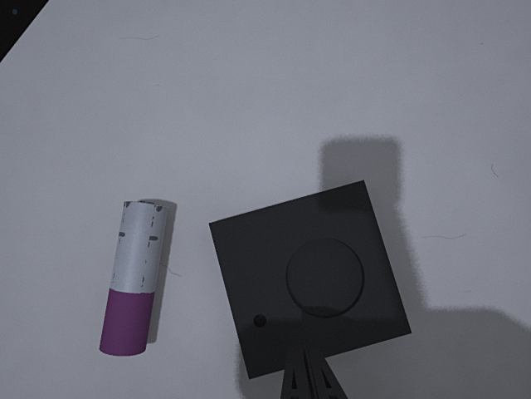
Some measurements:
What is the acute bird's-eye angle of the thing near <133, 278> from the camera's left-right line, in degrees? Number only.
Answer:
83
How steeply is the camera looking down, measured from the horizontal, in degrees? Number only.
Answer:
84
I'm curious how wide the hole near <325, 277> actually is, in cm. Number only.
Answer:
3.8
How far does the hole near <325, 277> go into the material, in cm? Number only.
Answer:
0.5
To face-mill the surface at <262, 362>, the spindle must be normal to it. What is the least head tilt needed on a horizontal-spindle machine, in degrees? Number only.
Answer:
90
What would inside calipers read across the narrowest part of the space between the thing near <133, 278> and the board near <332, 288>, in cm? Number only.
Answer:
2.2
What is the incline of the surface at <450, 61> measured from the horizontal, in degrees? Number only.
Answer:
0
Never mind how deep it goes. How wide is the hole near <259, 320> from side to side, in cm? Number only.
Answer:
0.6
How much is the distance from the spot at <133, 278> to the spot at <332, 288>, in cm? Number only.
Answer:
9.4
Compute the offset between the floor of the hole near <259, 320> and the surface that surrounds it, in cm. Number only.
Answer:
0.8
